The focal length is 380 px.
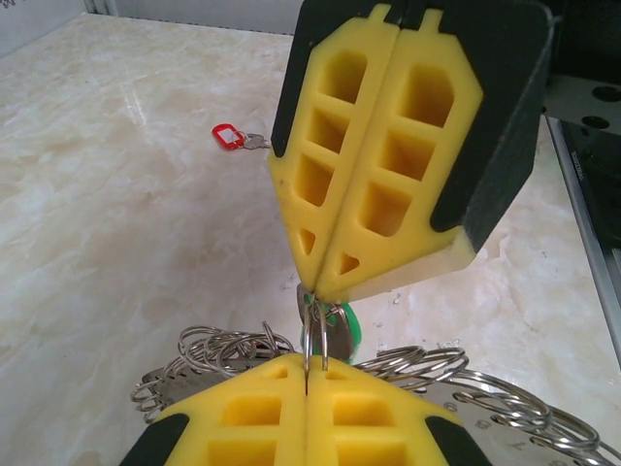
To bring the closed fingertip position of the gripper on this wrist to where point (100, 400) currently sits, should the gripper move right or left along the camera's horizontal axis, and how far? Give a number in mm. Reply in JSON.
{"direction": "left", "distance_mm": 118}

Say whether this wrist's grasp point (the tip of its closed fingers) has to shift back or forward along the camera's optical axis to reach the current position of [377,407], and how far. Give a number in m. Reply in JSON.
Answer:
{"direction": "back", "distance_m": 0.022}

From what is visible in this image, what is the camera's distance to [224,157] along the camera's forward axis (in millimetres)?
372

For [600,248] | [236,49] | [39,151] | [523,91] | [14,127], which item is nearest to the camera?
[523,91]

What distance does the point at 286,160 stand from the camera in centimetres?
9.4

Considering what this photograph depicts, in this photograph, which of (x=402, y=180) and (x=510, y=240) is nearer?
(x=402, y=180)

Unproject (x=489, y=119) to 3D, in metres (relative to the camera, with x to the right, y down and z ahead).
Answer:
(0.032, -0.020, 0.065)

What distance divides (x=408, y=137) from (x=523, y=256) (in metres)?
0.26

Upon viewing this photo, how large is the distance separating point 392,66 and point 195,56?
526mm

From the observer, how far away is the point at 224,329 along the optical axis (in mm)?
249

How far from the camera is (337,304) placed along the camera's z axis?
0.335 feet

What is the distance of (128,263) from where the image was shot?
0.933 ft

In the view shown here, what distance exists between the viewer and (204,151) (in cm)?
37.8

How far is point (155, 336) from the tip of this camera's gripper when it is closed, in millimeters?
183

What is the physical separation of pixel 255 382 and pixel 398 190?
0.158 feet

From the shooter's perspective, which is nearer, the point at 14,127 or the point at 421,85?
the point at 421,85

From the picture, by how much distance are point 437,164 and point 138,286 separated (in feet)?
0.82

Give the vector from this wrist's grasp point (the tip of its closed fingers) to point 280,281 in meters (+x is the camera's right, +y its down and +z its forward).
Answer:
(-0.017, -0.002, 0.181)

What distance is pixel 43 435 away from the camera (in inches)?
8.09

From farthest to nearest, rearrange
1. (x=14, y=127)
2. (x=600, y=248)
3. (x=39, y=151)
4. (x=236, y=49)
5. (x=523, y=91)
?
(x=236, y=49), (x=14, y=127), (x=39, y=151), (x=600, y=248), (x=523, y=91)

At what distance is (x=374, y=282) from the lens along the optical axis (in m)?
0.09

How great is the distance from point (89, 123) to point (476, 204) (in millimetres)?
448

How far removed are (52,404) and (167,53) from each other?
47.6 cm

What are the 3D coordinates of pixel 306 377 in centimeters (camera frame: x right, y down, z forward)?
(0.0, 2.9, 7.9)

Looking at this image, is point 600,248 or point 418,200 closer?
point 418,200

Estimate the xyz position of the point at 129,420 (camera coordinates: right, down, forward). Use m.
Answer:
(-0.097, 0.103, 0.211)

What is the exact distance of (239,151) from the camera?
14.90 inches
